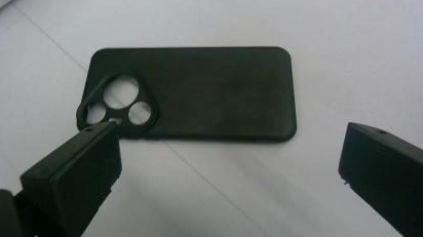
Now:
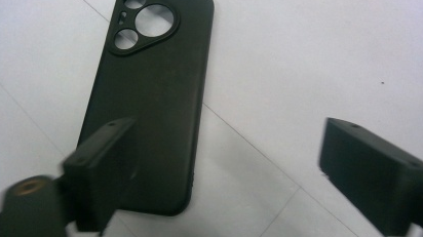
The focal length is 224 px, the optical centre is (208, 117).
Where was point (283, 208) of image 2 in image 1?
out of view
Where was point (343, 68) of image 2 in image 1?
[320, 119]
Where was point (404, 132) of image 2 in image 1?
hidden
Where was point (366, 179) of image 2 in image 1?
on the gripper
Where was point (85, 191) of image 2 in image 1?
on the gripper
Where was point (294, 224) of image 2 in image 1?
out of view
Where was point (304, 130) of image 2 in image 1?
[282, 185]
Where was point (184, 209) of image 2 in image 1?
out of view
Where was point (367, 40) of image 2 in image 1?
[343, 89]
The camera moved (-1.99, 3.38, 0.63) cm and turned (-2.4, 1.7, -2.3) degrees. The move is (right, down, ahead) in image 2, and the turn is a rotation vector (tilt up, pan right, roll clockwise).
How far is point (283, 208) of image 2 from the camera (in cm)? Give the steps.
Same point in image 1: out of view, so can't triangulate
Depth ≈ 13.8 cm
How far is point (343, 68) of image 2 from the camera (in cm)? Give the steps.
Same point in image 1: (320, 119)
Lens distortion: small
With the camera's turn undone = (320, 119) rotated by (2.4, -1.7, 2.3) degrees = (312, 114)
Parallax in y = 114 - 68 = 46 px
Pixels from centre = 114 - 117 = -3 px
Depth = (focal length × move down - pixels from centre × move ahead) / parallax = (224 × 3.38 - (-3) × 0.63) / 46 = (757.12 - (-1.89)) / 46 = 759.01 / 46 = 16.5 cm
